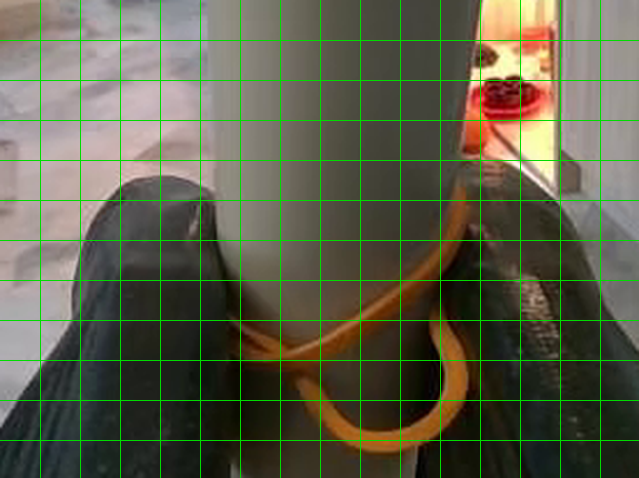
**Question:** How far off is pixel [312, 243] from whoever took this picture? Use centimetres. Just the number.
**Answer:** 7

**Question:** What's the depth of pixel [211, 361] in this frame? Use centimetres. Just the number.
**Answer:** 6

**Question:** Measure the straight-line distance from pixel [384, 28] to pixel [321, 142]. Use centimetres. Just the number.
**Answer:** 1

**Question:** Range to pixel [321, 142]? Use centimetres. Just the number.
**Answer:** 7

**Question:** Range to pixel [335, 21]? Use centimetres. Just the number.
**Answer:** 6

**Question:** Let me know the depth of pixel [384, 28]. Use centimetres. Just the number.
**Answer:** 6

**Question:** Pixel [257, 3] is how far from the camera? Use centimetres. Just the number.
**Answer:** 6

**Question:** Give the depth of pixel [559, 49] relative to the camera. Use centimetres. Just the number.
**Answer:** 152

